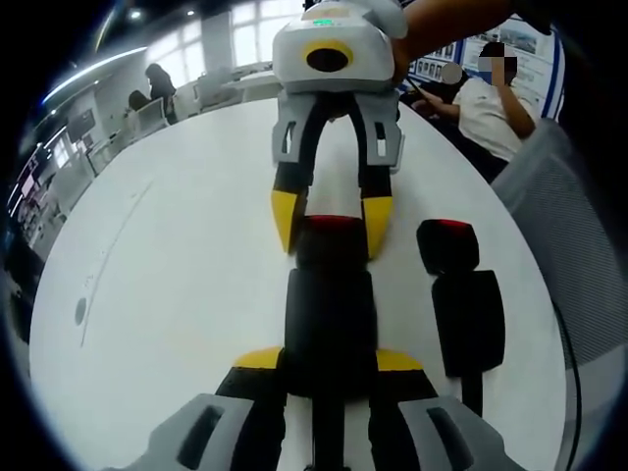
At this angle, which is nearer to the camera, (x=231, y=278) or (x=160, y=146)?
(x=231, y=278)

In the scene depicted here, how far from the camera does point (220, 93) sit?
2.516 meters

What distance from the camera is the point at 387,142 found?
0.130 metres

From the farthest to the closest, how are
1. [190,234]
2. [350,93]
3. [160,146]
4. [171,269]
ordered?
[160,146] → [190,234] → [171,269] → [350,93]

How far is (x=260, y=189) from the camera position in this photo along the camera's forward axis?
0.220m

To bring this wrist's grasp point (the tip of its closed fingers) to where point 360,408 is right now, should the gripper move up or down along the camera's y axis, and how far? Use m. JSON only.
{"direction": "down", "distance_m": 0.039}

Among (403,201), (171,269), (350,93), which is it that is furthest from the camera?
(403,201)

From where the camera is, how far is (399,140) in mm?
129

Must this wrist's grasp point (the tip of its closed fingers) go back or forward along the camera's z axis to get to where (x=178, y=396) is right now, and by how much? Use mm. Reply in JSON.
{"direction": "back", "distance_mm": 20}

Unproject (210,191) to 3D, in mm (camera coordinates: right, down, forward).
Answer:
(-138, -74, 222)

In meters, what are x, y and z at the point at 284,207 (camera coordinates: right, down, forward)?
(-0.029, -0.034, 0.154)

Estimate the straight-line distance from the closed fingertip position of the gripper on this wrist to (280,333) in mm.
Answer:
36

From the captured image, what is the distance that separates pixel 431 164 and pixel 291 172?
237 mm

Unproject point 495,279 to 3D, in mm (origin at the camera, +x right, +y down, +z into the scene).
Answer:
(138, 22, 124)

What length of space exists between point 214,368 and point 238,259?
91 mm

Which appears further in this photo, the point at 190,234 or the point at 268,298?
the point at 190,234

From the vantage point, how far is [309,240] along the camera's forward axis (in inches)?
5.93

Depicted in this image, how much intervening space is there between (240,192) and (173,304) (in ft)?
0.463

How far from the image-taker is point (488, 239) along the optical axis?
0.601 ft

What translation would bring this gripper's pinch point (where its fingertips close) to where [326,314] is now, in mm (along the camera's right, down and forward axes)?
(-2, -25, -9)

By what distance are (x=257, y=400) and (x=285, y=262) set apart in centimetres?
11.4

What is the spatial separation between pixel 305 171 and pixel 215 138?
31.7 cm

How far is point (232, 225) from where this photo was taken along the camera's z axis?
18.9cm

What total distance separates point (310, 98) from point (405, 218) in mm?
143

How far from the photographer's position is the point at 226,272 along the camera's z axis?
15.8cm

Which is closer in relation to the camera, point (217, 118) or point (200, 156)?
point (200, 156)

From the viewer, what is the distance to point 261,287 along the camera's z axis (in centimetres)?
15.2
